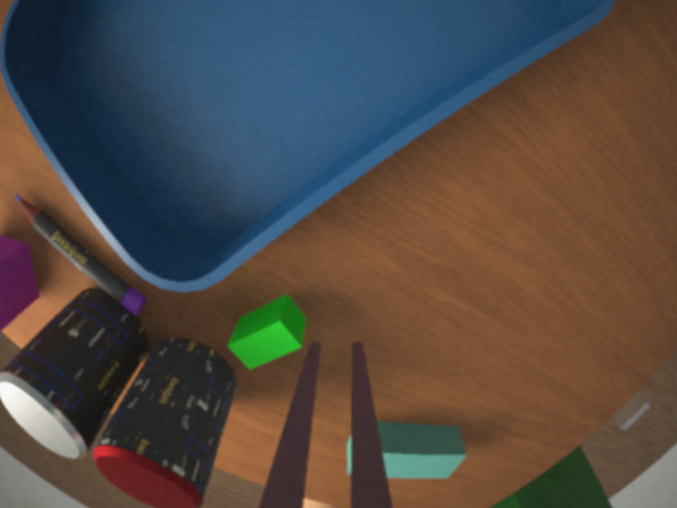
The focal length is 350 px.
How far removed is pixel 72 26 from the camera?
0.14m

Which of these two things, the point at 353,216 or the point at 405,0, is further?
the point at 353,216

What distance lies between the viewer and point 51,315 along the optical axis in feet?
0.78

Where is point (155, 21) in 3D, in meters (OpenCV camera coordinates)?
(-0.106, -0.129, 0.146)

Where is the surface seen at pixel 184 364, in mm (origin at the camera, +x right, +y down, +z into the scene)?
(-104, 75, 210)

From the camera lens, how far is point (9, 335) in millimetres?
256

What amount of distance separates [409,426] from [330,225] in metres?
0.19

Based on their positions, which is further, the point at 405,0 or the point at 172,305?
the point at 172,305

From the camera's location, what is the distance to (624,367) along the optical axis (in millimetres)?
257

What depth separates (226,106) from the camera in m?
0.17

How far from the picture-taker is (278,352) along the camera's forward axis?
0.662ft

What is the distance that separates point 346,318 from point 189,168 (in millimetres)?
136

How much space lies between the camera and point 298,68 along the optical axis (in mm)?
160

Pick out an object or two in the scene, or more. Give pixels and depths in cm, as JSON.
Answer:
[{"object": "block", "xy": [268, 332], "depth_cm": 19.6}, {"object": "can", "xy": [169, 426], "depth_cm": 16.6}, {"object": "tray", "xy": [274, 54], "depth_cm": 15.7}, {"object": "marker", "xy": [83, 258], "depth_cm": 19.9}]

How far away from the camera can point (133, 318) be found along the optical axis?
22.1 centimetres

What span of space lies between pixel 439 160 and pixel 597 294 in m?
0.17

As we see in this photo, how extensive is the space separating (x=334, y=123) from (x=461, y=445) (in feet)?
0.89
